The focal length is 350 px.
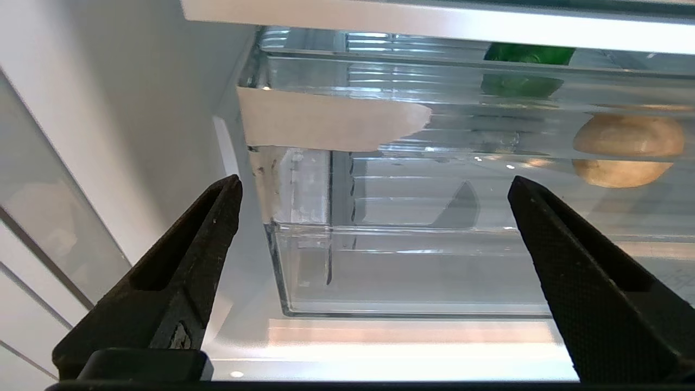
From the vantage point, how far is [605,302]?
0.08 meters

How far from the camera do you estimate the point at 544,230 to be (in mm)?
103

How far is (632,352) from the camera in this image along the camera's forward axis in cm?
7.1

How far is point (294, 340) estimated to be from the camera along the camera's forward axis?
189mm

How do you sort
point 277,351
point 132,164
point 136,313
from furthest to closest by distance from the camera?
point 277,351 → point 132,164 → point 136,313

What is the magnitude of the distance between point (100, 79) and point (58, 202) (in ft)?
0.15

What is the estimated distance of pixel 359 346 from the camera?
0.19m

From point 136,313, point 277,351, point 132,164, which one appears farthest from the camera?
point 277,351

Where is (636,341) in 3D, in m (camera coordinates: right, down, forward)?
(0.058, 0.030, 0.070)

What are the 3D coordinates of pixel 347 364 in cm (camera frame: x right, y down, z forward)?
(-0.1, 9.6, 19.8)

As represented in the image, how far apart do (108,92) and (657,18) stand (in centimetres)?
14.5

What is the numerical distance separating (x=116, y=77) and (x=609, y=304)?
0.13 meters

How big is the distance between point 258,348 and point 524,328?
0.15 metres

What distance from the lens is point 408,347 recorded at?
19.5 cm

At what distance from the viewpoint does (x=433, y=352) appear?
19.7cm

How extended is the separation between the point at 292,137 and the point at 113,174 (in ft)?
0.18

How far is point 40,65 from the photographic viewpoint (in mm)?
80

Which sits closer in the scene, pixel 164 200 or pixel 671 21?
pixel 671 21

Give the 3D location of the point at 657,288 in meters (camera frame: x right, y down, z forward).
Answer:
(0.069, 0.021, 0.077)

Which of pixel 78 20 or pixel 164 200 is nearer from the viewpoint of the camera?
pixel 78 20

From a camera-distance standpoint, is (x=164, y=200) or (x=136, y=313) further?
(x=164, y=200)

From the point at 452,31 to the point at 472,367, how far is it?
0.19 meters

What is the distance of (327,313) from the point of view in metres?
0.20
